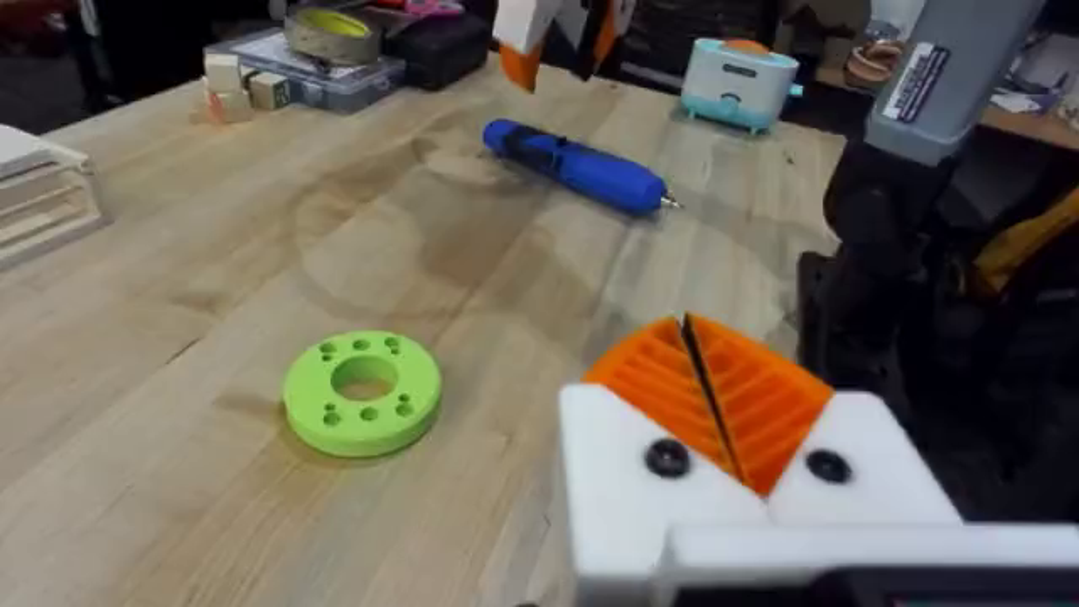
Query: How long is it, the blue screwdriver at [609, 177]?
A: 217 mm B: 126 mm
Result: A
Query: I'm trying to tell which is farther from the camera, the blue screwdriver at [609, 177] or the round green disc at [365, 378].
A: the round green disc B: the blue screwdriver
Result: B
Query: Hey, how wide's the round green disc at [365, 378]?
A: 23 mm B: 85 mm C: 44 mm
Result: B
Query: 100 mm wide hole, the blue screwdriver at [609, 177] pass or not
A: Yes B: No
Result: A
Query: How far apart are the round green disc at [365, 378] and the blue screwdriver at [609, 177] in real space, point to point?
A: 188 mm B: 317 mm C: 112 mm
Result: B
